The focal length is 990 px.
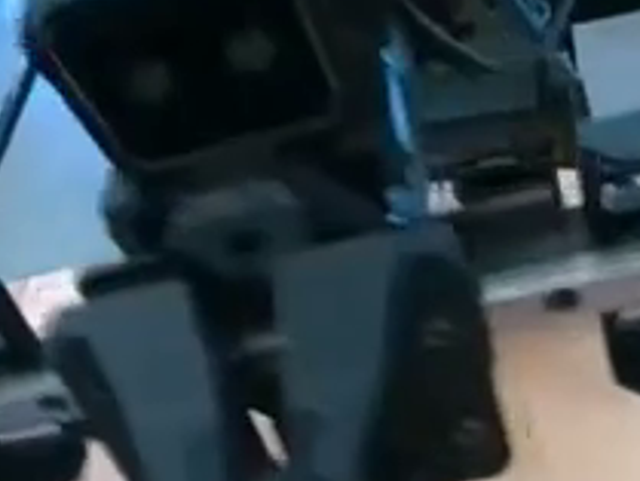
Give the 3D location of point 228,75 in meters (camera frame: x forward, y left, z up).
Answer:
(0.181, 0.017, 0.029)

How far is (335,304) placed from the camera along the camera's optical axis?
0.539 feet

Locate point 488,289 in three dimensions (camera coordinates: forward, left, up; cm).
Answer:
(18.2, -3.0, -0.9)

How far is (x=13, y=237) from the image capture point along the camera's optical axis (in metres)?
2.866

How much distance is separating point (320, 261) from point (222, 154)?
0.038 meters

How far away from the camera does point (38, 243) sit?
2778 mm

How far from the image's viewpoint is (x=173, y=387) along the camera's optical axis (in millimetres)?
165

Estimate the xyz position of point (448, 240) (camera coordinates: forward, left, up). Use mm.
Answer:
(163, -20, 0)

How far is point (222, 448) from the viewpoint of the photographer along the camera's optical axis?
0.518 ft

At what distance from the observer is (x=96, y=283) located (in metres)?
0.190

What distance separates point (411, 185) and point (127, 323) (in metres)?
0.064

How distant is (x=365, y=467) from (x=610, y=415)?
35.2 centimetres

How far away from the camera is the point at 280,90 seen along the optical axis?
185 millimetres

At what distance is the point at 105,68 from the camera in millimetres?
178

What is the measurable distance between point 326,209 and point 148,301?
0.131 feet

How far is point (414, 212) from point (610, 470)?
0.293 metres

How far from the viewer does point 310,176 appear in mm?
192
